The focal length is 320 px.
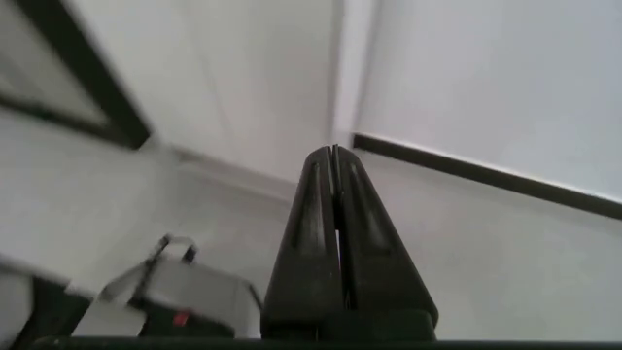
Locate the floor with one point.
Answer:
(505, 253)

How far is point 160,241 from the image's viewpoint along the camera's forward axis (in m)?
1.042

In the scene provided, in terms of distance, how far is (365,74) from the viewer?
901mm

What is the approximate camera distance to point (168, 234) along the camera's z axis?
42.50 inches

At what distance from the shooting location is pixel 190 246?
41.13 inches

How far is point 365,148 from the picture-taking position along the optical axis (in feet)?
3.715
